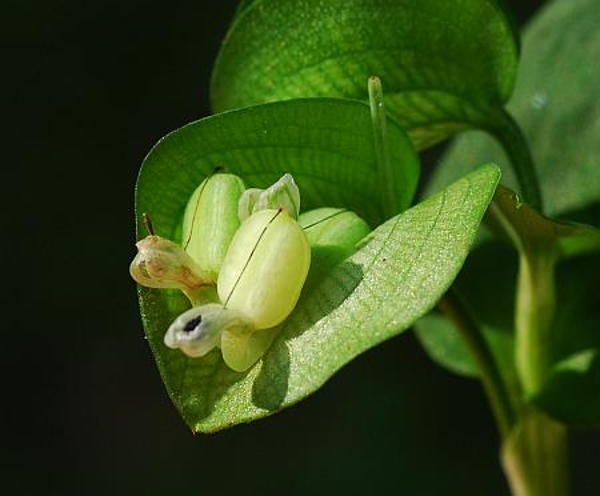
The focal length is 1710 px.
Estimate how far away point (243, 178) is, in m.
0.10
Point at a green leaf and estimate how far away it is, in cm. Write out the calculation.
Position in the image: (327, 308)
Opposite edges: (172, 399), (498, 178)
Size in pixels = sqrt((498 - 172)**2 + (399 - 178)**2) = 394 px
True size ~ 2.1 cm
Distance from the camera = focal length * true size / size in pixels = 1710 * 2.1 / 394 = 9.1 cm
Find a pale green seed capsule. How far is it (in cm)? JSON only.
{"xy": [266, 268], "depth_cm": 9.2}
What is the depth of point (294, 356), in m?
0.09
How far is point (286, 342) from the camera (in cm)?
9.3
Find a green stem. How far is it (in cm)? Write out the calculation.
Position in the image: (482, 362)
Opposite edges: (450, 291), (510, 431)
Size in pixels = sqrt((510 - 450)**2 + (431 - 291)**2) = 152 px
True size ~ 1.1 cm
Distance from the camera = focal length * true size / size in pixels = 1710 * 1.1 / 152 = 12.4 cm
